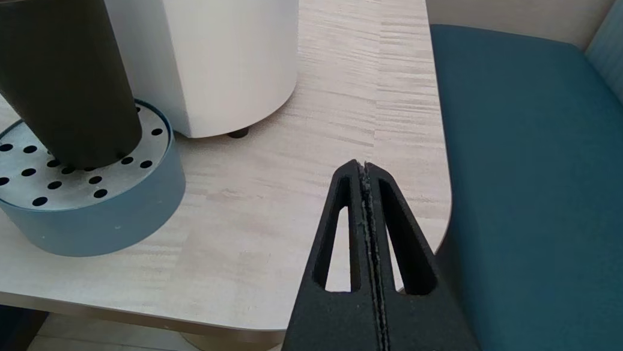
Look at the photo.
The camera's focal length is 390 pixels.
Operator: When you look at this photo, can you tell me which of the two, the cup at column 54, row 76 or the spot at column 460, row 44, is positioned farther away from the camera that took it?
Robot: the spot at column 460, row 44
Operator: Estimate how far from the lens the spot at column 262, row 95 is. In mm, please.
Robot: 333 millimetres
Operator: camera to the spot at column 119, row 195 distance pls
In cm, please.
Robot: 23.6 centimetres
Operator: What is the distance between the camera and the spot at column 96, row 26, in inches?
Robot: 8.3 inches
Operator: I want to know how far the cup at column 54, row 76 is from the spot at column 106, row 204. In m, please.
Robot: 0.076 metres
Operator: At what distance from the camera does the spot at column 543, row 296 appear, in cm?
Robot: 52.1 centimetres
